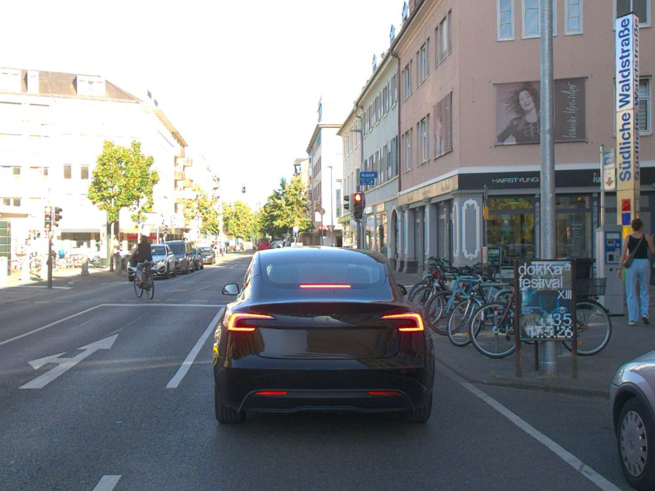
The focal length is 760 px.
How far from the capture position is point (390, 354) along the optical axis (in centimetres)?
574

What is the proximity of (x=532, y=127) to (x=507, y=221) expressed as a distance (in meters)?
5.48

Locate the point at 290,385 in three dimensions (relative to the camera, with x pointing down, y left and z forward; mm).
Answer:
(985, 275, 5630)

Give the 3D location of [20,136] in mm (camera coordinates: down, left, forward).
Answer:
(-10897, 32155, 78241)

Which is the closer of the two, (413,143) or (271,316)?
(271,316)

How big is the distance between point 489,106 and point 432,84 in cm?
529

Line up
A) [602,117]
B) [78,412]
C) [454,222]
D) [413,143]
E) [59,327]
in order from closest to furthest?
[78,412]
[59,327]
[602,117]
[454,222]
[413,143]

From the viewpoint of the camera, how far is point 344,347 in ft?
18.8

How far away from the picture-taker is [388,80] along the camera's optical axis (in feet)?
145

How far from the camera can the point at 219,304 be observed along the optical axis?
18.4 meters

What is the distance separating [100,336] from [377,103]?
124ft

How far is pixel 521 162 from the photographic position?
88.7 feet

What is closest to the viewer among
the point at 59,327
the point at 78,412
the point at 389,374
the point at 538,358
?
the point at 389,374

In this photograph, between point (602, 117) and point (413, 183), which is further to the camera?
point (413, 183)

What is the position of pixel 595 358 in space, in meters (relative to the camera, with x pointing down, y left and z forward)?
(1.36, -3.37, 9.71)

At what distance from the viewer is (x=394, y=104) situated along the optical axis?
42.1 metres

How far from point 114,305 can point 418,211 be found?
21.4 meters

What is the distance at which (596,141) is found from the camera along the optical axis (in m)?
26.3

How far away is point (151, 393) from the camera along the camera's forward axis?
7665 mm

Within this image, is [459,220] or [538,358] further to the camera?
[459,220]

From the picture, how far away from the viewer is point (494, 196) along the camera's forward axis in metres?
27.5

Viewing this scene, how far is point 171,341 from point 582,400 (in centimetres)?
635

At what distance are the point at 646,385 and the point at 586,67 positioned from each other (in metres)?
23.6
